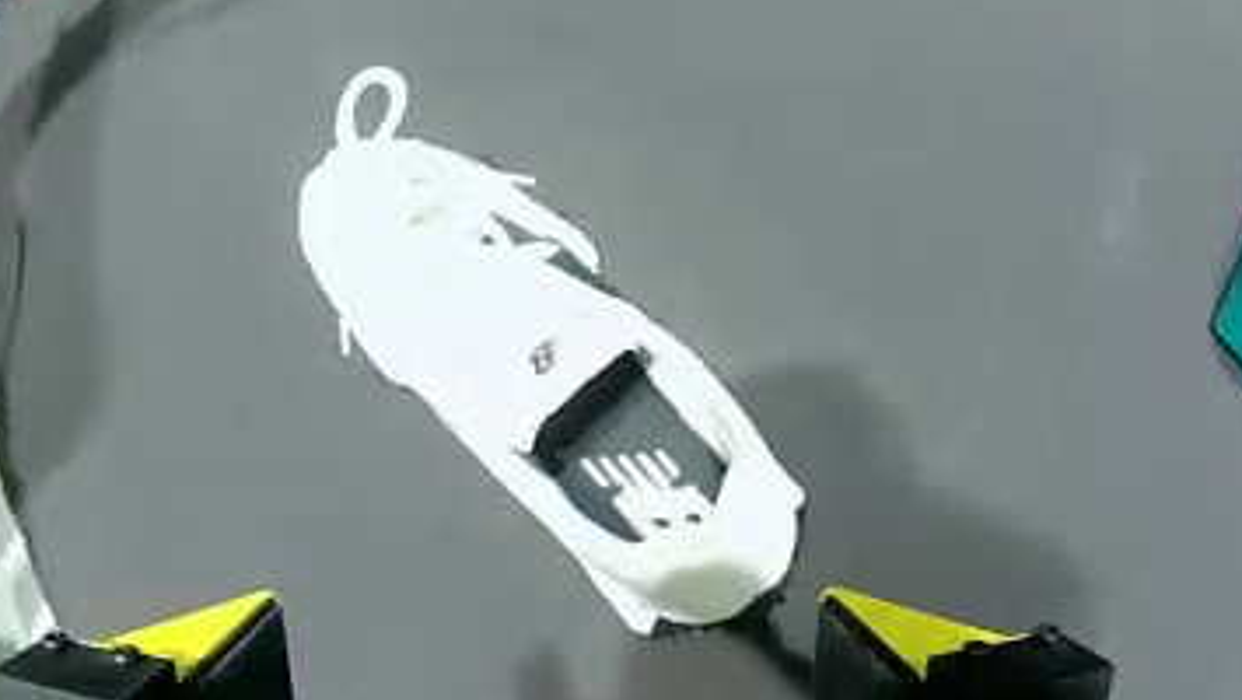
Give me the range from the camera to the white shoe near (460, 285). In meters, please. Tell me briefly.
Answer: Seen from the camera, the white shoe near (460, 285) lies at a depth of 0.274 meters.
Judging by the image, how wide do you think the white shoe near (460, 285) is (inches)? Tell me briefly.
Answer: The true width of the white shoe near (460, 285) is 2.9 inches.
